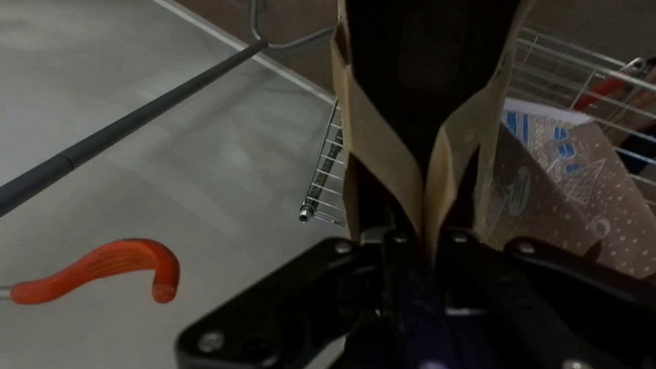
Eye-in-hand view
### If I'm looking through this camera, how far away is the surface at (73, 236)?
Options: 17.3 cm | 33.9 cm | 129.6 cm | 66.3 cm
66.3 cm

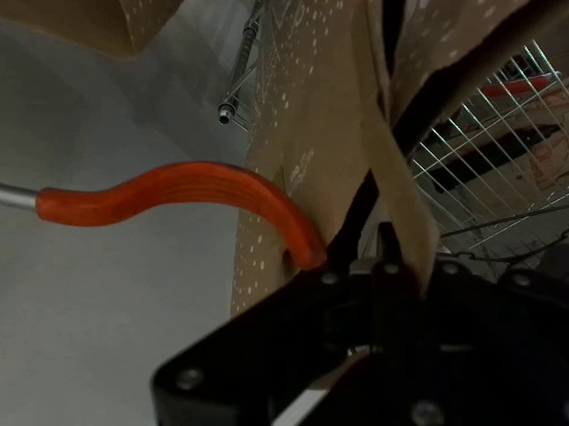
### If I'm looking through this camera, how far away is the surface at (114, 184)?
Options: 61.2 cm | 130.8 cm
61.2 cm

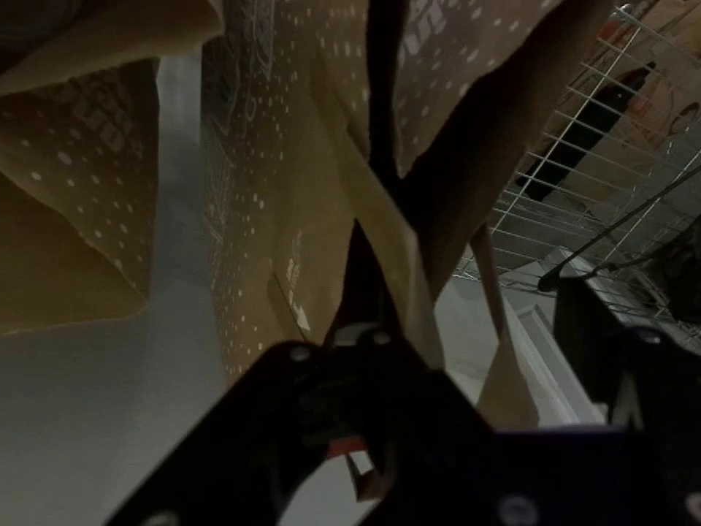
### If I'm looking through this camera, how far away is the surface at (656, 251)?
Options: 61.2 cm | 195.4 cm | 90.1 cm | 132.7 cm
90.1 cm

